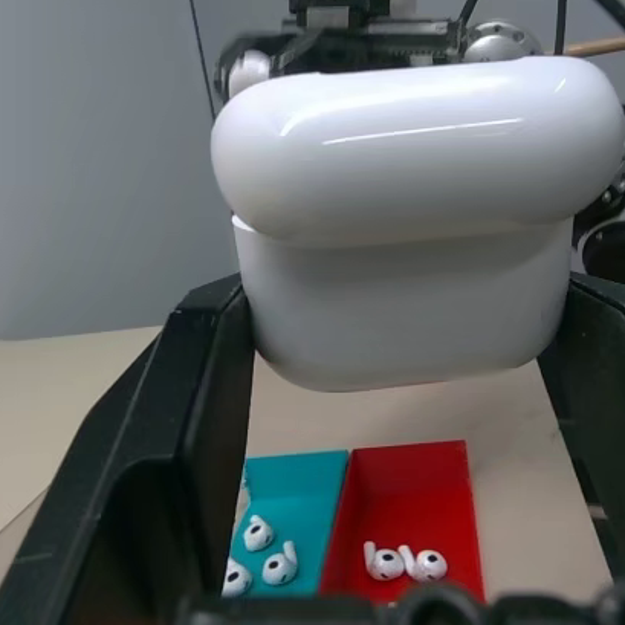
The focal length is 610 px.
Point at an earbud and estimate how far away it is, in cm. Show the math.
Position in the image: (278, 572)
Opposite edges: (265, 582), (296, 554)
Span in pixels = sqrt((296 - 265)^2 + (582 - 554)^2) = 42 px
Real span: about 2.2 cm
Distance = focal length * real span / span in pixels = 610 * 2.2 / 42 = 32.0 cm
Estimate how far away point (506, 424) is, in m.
0.43
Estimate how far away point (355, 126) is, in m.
0.07
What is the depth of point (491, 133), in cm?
6.9
